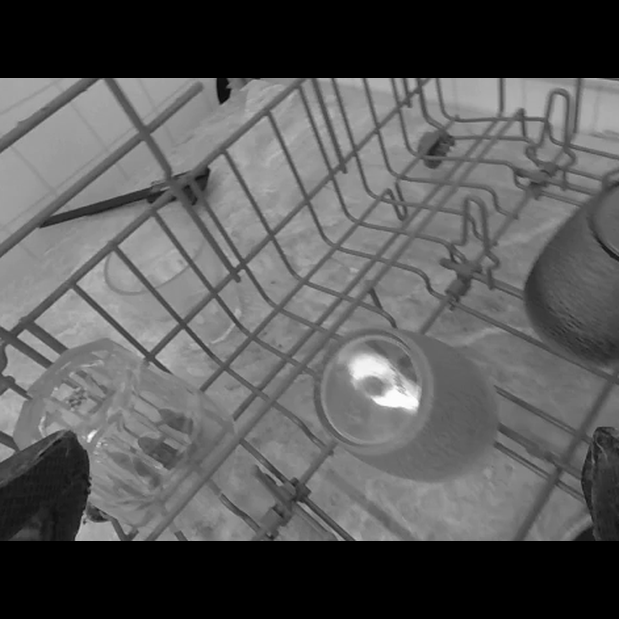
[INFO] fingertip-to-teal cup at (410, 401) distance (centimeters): 12.1
